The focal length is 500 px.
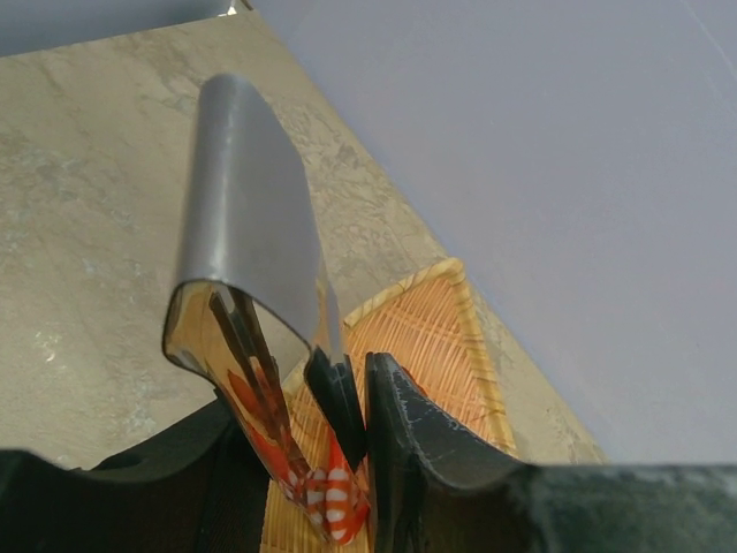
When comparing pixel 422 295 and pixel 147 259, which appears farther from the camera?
pixel 422 295

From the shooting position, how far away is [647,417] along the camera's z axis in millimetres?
441

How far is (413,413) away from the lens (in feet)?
0.32

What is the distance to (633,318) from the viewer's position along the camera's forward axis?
406 mm

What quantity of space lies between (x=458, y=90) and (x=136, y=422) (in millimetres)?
322

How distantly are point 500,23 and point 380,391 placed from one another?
1.090ft

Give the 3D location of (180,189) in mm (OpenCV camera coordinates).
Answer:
(-120, -55, 312)

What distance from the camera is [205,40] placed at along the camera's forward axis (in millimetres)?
379

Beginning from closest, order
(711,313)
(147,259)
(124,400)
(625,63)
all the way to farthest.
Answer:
(124,400) < (147,259) < (625,63) < (711,313)

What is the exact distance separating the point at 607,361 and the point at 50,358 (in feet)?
1.36

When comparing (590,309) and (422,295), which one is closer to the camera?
(422,295)

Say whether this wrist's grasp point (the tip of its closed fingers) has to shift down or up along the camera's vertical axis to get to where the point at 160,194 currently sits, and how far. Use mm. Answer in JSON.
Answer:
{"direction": "up", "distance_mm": 76}

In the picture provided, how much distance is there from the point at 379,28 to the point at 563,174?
18.5 centimetres

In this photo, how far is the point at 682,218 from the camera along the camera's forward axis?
1.165 ft

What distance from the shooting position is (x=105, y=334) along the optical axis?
0.824 feet

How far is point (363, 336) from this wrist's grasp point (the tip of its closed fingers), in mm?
164

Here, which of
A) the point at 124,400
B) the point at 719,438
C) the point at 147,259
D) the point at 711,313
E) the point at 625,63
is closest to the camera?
the point at 124,400

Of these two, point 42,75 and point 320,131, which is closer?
point 42,75

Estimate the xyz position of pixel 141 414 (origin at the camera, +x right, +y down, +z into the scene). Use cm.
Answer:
(-11.5, 7.0, 24.6)

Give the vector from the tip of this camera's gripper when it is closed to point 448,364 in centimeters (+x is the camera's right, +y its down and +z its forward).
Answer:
(6.7, 3.6, 19.8)

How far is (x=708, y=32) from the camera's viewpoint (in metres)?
0.30

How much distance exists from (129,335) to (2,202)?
0.09m

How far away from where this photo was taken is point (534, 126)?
0.38 m

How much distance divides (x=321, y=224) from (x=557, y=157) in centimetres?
18.5

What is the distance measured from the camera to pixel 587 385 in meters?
0.46

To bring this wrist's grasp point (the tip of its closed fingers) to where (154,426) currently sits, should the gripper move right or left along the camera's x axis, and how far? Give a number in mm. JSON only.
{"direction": "left", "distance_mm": 97}

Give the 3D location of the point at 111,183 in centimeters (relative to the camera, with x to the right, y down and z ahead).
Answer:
(-15.1, -5.4, 28.6)
